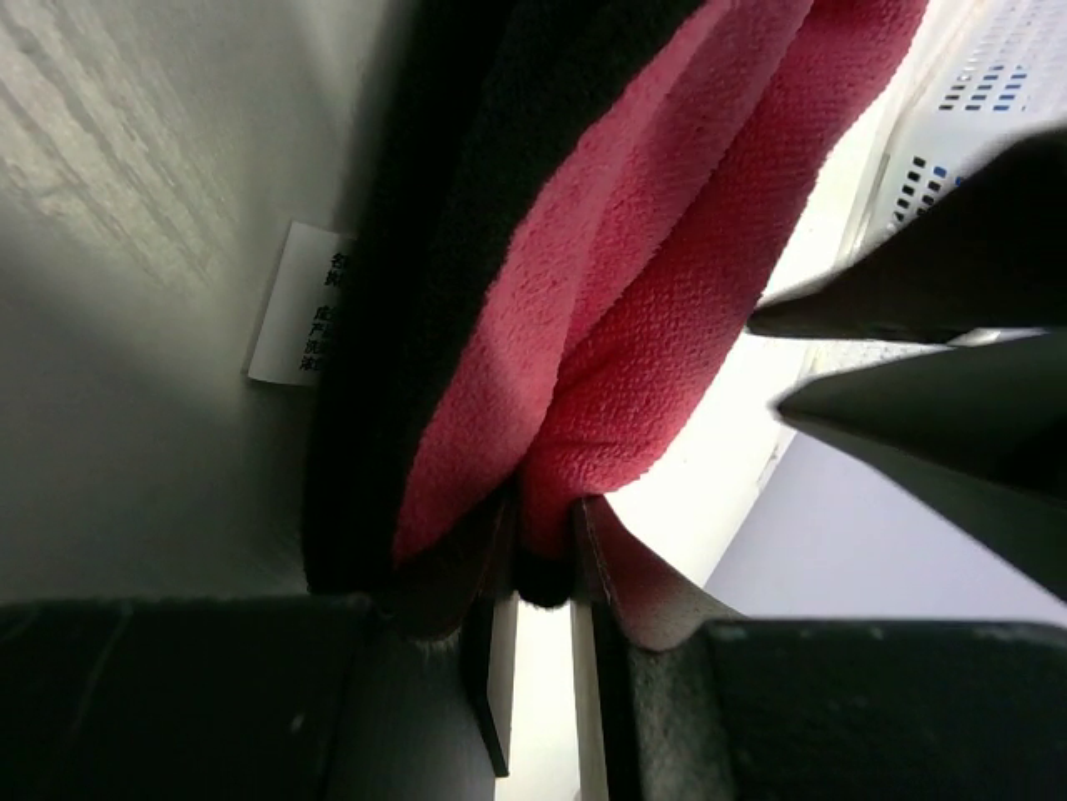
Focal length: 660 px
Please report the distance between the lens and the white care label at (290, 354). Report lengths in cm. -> about 8.6 centimetres
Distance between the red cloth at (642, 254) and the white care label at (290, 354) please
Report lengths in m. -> about 0.063 metres
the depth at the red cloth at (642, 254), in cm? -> about 11.8 centimetres
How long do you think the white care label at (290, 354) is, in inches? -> about 0.8 inches
